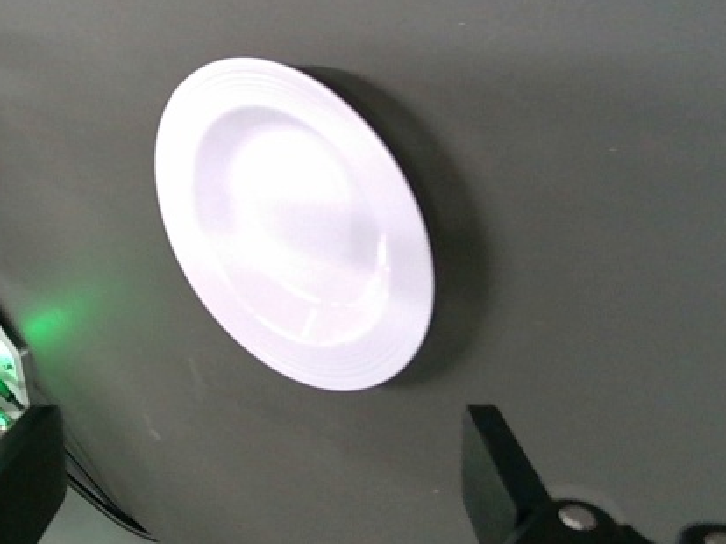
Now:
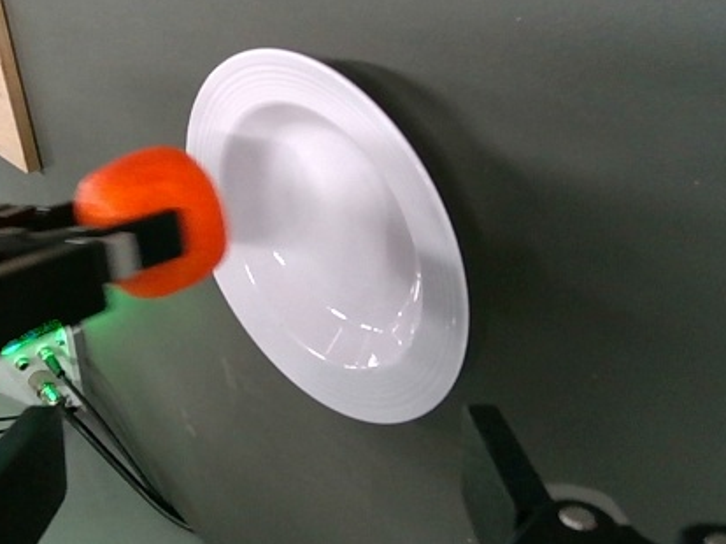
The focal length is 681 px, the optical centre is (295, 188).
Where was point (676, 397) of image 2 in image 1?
[605, 329]
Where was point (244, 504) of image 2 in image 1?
[212, 499]
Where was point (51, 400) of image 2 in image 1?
[2, 426]
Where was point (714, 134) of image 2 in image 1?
[622, 109]
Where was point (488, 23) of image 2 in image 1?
[435, 28]
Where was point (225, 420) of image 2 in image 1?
[191, 418]
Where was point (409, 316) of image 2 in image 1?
[379, 292]
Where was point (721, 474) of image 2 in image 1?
[645, 389]
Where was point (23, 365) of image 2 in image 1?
out of view
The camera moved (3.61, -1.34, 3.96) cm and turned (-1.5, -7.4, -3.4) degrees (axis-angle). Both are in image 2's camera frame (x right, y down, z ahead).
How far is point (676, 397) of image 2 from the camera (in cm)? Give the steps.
Same point in image 1: (605, 329)
Lens distortion: small
Without the rotation = (605, 329) rotated by (1.5, 7.4, 3.4) degrees = (707, 342)
Parallax in y = 342 - 397 = -55 px
Pixels from centre = 342 - 188 = 154 px
Depth = (focal length * move down - pixels from centre * move ahead) / parallax = (681 * (-1.34) - 154 * 3.96) / (-55) = (-912.54 - 609.84) / (-55) = -1522.38 / (-55) = 27.7 cm
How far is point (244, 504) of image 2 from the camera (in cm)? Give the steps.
Same point in image 1: (212, 499)
Lens distortion: small
Without the rotation = (212, 499) rotated by (1.5, 7.4, 3.4) degrees = (283, 472)
Parallax in x = 283 - 244 = 39 px
Pixels from centre = 283 - 295 = -12 px
Depth = (focal length * move right - pixels from centre * move ahead) / parallax = (681 * 3.61 - (-12) * 3.96) / 39 = (2458.41 - (-47.52)) / 39 = 2505.93 / 39 = 64.3 cm
